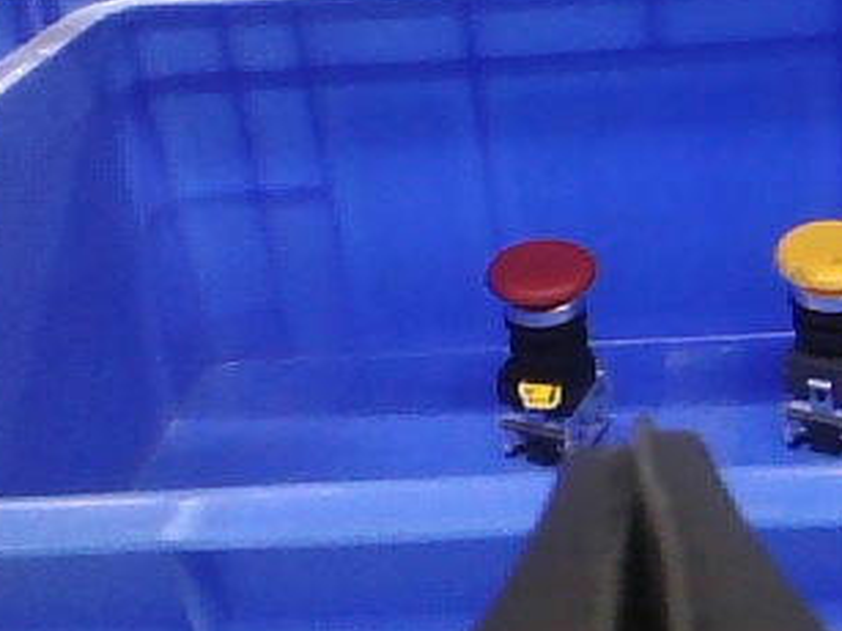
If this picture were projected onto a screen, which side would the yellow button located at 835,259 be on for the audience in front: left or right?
Right.
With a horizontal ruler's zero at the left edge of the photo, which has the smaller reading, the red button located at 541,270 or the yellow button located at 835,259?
The red button.
